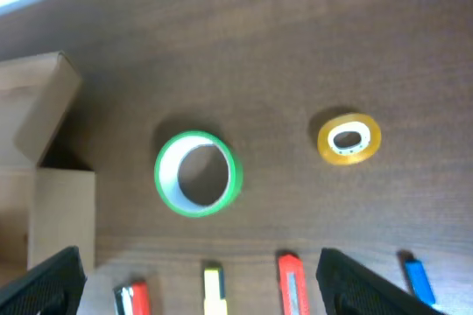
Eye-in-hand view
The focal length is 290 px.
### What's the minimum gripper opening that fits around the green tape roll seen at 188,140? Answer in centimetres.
The green tape roll seen at 188,140 has a width of 8.9 cm.

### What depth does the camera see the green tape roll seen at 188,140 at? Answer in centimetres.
The camera sees the green tape roll seen at 188,140 at a depth of 31.5 cm.

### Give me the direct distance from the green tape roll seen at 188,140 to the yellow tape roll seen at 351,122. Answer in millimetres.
The straight-line distance between the green tape roll seen at 188,140 and the yellow tape roll seen at 351,122 is 170 mm.

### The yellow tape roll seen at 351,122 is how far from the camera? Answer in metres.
In camera coordinates, the yellow tape roll seen at 351,122 has a depth of 0.287 m.

